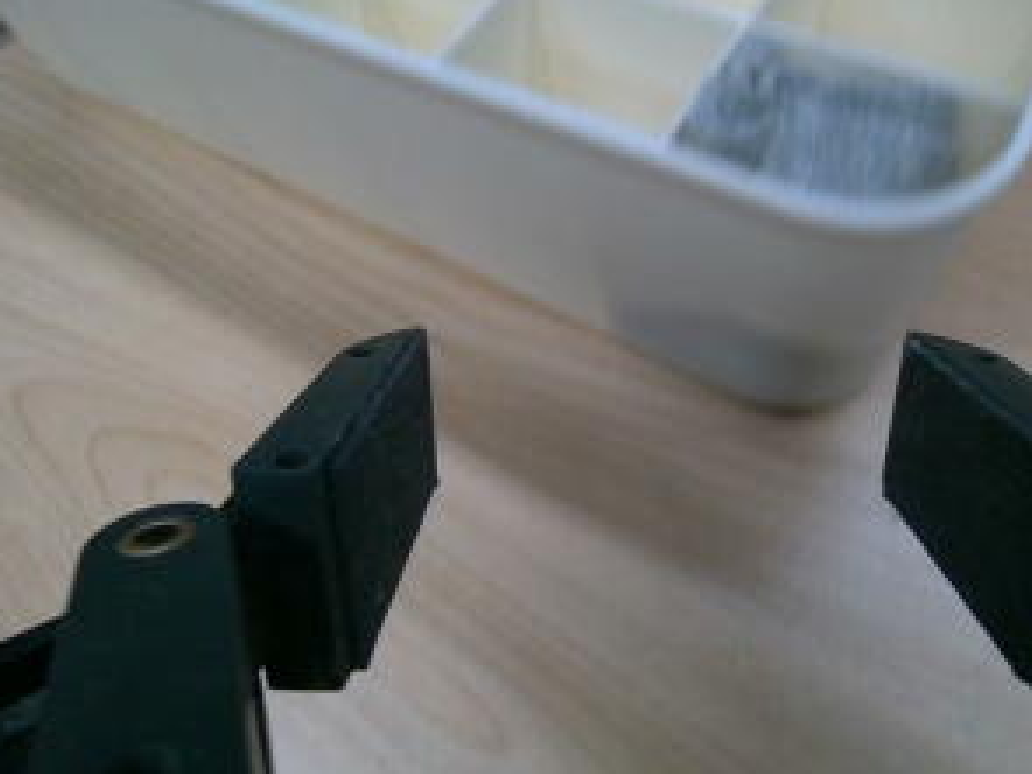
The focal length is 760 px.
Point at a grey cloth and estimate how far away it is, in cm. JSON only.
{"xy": [844, 134], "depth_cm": 15.8}
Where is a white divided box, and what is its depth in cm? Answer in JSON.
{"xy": [456, 78], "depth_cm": 12.3}
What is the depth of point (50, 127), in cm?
24.1
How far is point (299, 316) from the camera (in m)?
0.198
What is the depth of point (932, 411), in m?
0.091
